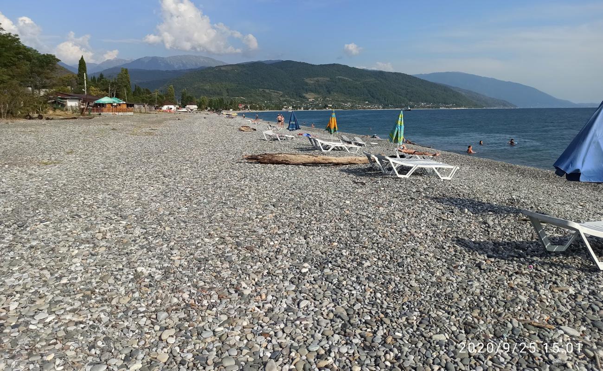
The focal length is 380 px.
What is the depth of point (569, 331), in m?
3.80
